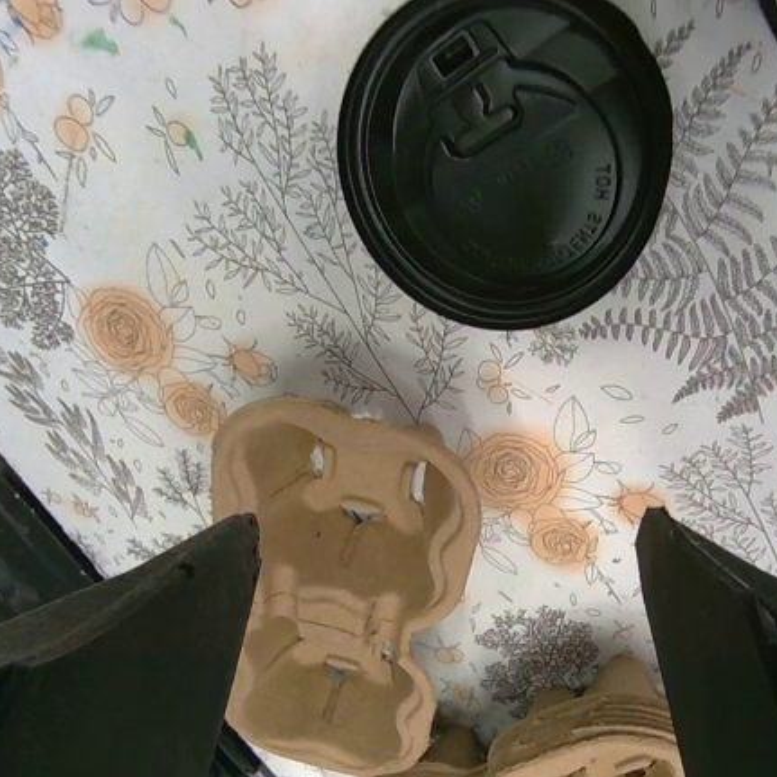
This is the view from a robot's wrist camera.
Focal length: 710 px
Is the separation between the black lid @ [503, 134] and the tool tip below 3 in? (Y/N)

N

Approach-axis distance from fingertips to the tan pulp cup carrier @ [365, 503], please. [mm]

102 mm

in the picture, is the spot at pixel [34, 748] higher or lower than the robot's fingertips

lower

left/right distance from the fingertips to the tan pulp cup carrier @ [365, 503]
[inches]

1.6 in left

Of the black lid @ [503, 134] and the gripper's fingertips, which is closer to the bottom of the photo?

the gripper's fingertips

